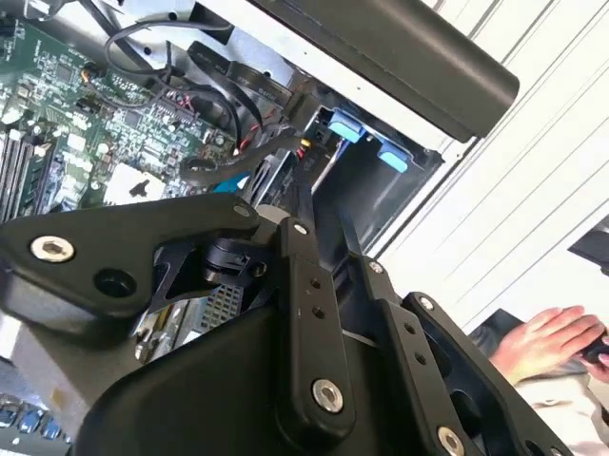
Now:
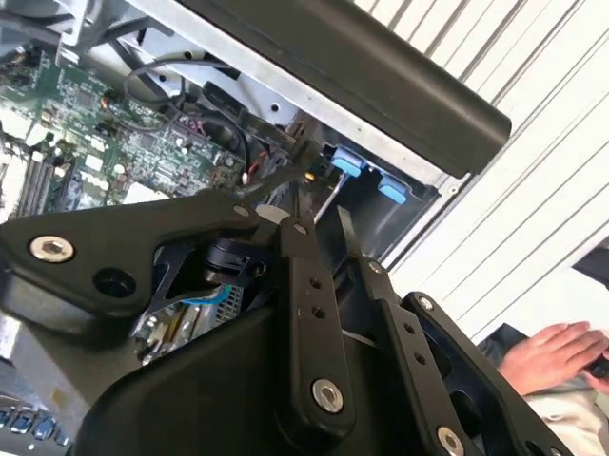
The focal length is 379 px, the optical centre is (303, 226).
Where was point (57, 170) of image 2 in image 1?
[37, 150]
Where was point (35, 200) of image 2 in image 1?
[15, 184]
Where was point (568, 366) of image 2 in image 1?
[563, 351]
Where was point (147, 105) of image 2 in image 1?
[131, 79]
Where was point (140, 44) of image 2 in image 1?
[120, 4]
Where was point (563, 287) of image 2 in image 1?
[560, 270]
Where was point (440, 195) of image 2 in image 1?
[443, 161]
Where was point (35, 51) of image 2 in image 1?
[8, 20]
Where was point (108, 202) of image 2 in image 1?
[93, 185]
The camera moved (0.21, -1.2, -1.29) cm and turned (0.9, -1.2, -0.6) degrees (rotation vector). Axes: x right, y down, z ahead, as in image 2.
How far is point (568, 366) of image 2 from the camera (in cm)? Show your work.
Match in image 1: (563, 351)
Lens distortion: small
With the camera's turn undone = (563, 351) rotated by (-0.9, 1.2, 0.6) degrees = (575, 362)
Parallax in x = 575 - 568 = 7 px, too small to triangulate
Depth by eye ~ 61.9 cm
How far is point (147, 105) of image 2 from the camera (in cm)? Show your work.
Match in image 1: (131, 79)
Lens distortion: small
With the camera's turn undone = (131, 79) rotated by (-0.9, 1.2, 0.6) degrees = (143, 85)
Parallax in y = 85 - 105 = -20 px
Pixels from centre = 85 - 226 = -141 px
Depth = (focal length * move down - pixels from centre * move ahead) / parallax = (379 * (-1.2) - (-141) * (-1.29)) / (-20) = (-454.8 - 181.89) / (-20) = -636.69 / (-20) = 31.8 cm
